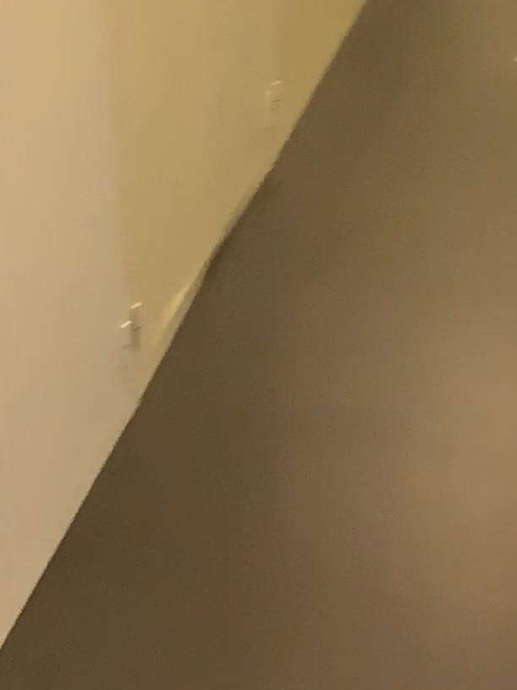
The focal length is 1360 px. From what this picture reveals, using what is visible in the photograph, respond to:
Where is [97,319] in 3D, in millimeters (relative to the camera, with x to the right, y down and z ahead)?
(-259, -43, 2233)

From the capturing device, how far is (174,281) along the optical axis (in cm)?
266

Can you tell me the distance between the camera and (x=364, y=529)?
86.1 inches

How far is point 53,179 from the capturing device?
77.1 inches

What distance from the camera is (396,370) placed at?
2.53 m

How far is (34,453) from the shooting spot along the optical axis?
2049 millimetres

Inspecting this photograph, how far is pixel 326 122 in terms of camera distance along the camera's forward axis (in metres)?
3.42

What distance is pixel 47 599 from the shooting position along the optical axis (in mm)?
2102

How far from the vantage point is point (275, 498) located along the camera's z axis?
226 cm

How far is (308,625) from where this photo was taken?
202 centimetres
